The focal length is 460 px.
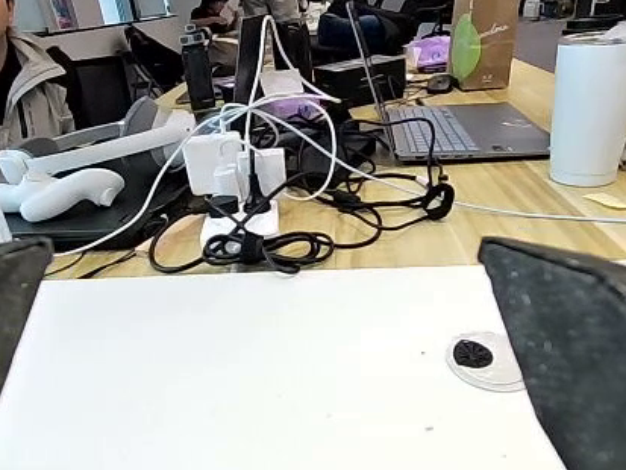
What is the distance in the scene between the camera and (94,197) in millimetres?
581

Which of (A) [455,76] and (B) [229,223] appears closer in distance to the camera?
(B) [229,223]

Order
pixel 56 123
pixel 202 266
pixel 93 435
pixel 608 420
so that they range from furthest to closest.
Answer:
pixel 56 123 → pixel 202 266 → pixel 93 435 → pixel 608 420

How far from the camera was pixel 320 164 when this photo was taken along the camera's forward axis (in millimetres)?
646

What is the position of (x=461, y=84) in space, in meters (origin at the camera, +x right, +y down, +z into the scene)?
(0.353, -0.363, 1.141)

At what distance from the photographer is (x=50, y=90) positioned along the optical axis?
97.2 centimetres

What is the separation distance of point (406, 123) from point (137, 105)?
483mm

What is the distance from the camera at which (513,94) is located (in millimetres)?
1045

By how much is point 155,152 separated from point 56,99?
52.5 cm

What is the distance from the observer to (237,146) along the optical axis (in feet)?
1.84

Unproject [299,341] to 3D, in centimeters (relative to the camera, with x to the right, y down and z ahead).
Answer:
(-1.2, 8.5, 37.0)

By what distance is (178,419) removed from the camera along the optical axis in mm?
308

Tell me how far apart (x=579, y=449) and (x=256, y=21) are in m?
0.88

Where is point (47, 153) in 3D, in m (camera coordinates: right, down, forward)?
(-0.429, -0.131, 0.701)

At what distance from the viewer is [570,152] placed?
0.59m

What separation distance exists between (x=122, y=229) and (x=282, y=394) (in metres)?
0.32

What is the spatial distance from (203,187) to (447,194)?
299mm

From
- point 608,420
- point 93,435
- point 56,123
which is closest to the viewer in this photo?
point 608,420

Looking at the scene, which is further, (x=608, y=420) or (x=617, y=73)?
(x=617, y=73)

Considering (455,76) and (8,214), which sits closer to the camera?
(8,214)

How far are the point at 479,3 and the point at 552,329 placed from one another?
45.21 inches

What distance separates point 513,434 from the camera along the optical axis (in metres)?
0.29

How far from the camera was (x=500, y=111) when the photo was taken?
2.972 ft
